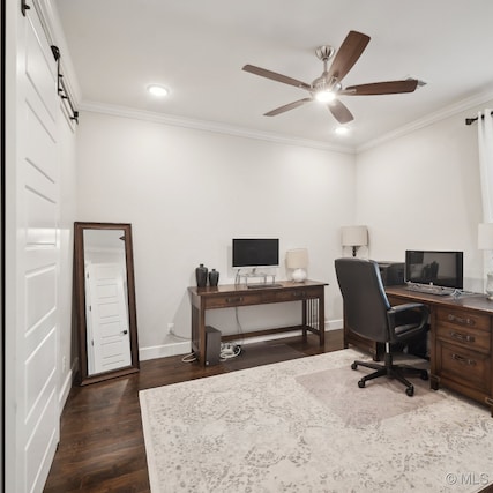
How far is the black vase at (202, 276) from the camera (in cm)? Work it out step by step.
Endpoints: (201, 263), (202, 288)
True size: about 28.1 cm
Size in the image = sqrt((202 - 201)^2 + (288 - 263)^2) = 25 px
Focal length: about 320 px
Depth = focal length * true size / size in the image = 320 * 28.1 / 25 = 359.7 cm
